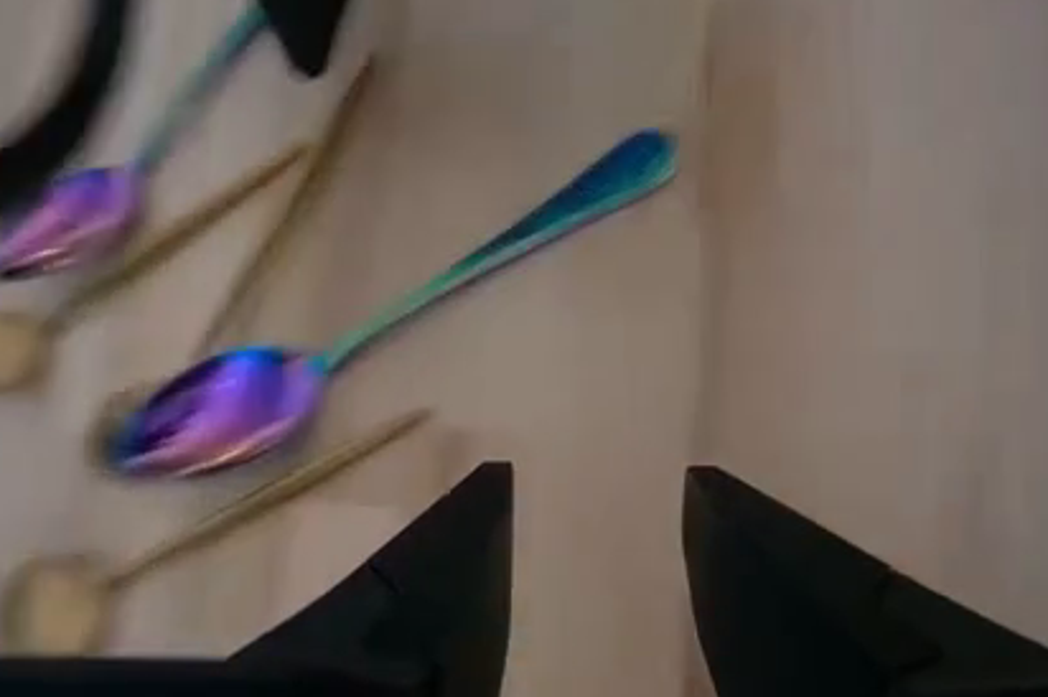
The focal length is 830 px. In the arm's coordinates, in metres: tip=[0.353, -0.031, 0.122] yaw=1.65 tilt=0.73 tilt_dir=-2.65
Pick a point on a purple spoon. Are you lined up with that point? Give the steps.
Purple spoon: pixel (354, 339)
Spot straight below the gripper: (736, 574)
Offset right in the picture ≈ -0.122 m
Offset up in the picture ≈ 0.081 m
Picture right, in the arm's axes = (cos(yaw), sin(yaw)) = (cos(1.65), sin(1.65)) = (-0.079, 0.997)
Picture up, in the arm's axes = (-sin(yaw), cos(yaw)) = (-0.997, -0.079)
Move = offset right * picture right + offset up * picture up = -0.122 * (-0.079, 0.997) + 0.081 * (-0.997, -0.079) = (-0.071, -0.128) m
Goal = tip + move = (0.353, -0.031) + (-0.071, -0.128) = (0.282, -0.159) m
Distance to move = sqrt((-0.071)^2 + (-0.128)^2) = 0.146 m
Lined up (within 0.02 m)? 0.146 >= 0.02, so no
